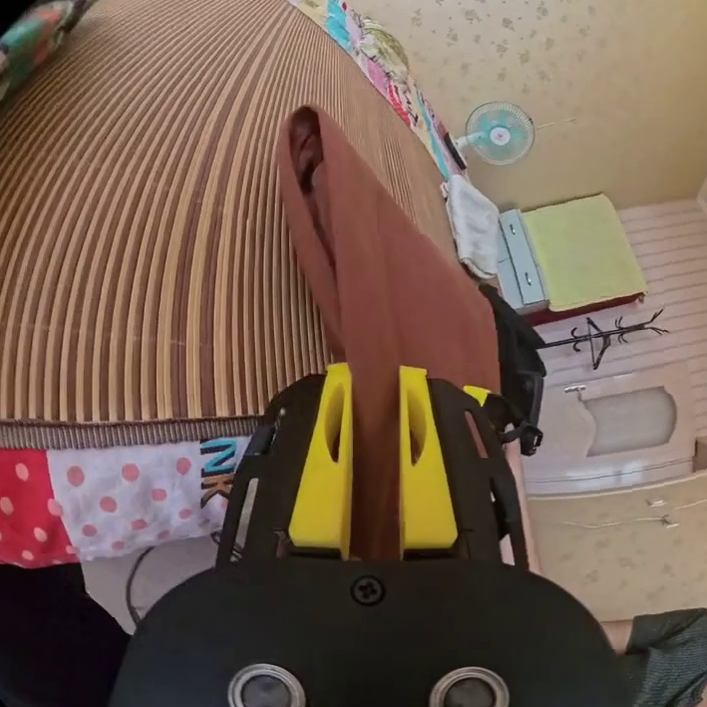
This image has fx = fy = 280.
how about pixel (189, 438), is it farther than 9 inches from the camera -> no
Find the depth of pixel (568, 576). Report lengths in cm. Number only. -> 69.9
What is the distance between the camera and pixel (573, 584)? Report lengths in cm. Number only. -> 63.8
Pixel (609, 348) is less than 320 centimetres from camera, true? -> yes
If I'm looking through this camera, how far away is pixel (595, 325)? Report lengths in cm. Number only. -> 199.0
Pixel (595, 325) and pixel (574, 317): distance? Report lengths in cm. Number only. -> 22.9
